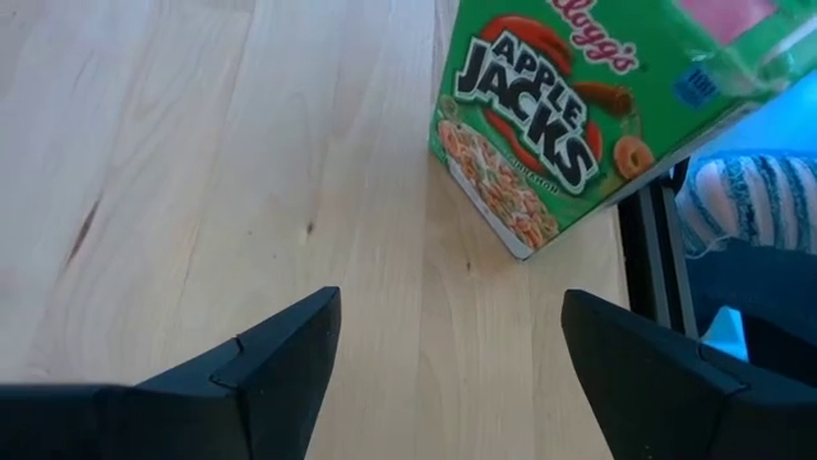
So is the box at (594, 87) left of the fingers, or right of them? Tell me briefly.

Right.

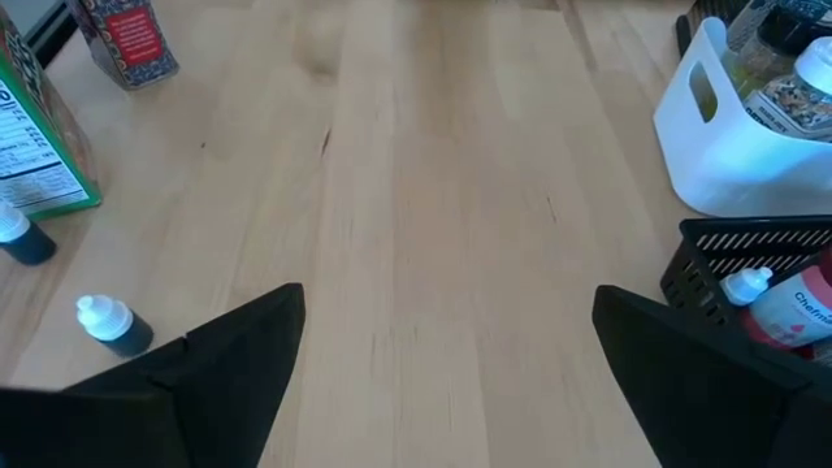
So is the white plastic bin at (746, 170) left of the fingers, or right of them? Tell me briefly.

Right.

